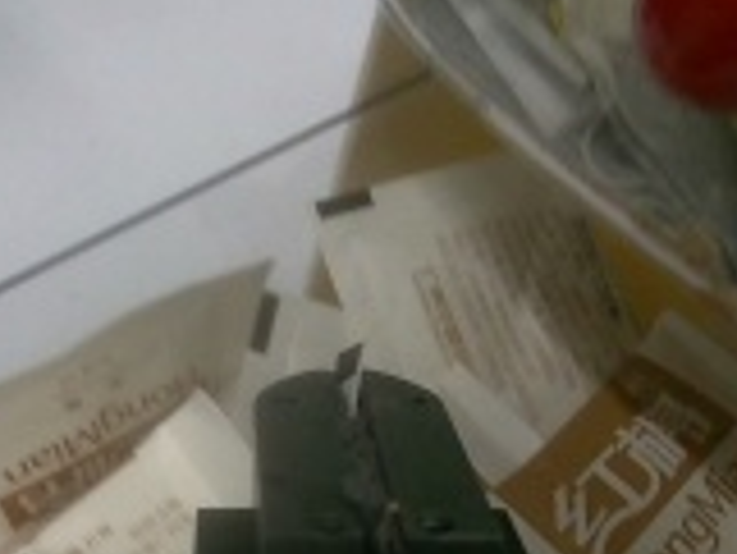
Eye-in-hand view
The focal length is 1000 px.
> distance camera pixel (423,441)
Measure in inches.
3.8 inches.
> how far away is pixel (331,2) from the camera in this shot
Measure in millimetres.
360 millimetres.
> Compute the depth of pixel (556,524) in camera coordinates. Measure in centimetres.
14.0 centimetres.
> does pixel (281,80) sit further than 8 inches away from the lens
Yes.
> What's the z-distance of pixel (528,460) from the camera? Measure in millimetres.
149 millimetres.
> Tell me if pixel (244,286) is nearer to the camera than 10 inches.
Yes.
